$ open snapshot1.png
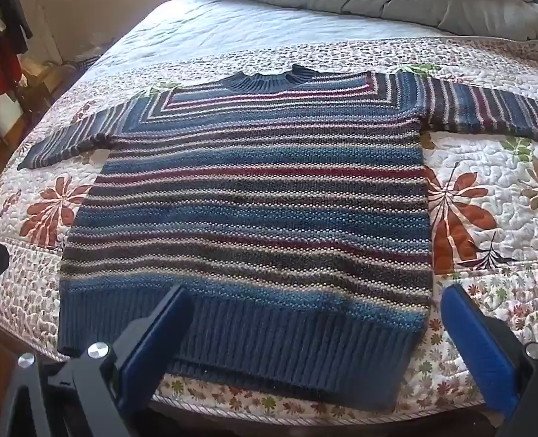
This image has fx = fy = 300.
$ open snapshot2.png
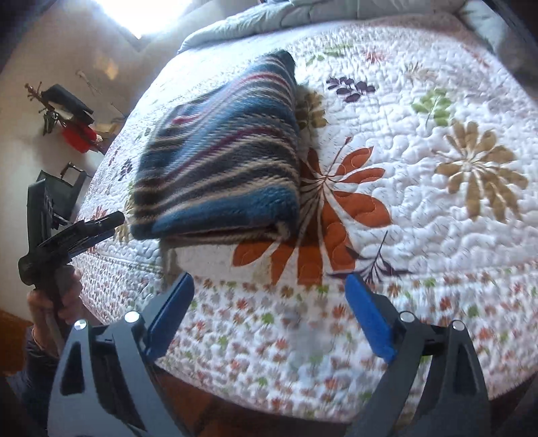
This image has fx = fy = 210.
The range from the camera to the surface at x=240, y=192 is 6.8 inches.
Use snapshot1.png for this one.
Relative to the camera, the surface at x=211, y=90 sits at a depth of 22.7 inches.
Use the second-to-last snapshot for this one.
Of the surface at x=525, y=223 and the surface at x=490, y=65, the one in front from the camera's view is the surface at x=525, y=223.
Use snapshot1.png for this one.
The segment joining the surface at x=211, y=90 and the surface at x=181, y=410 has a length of 22.0 inches.
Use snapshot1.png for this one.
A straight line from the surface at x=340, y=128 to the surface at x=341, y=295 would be 9.9 inches long.
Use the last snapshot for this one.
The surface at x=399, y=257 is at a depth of 6.1 inches.
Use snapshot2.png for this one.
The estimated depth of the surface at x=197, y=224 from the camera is 7.5 inches.
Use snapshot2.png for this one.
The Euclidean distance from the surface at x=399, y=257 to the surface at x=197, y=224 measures 7.5 inches.
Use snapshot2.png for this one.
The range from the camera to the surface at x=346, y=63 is 11.2 inches.
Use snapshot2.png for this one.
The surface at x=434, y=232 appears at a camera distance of 5.7 inches.
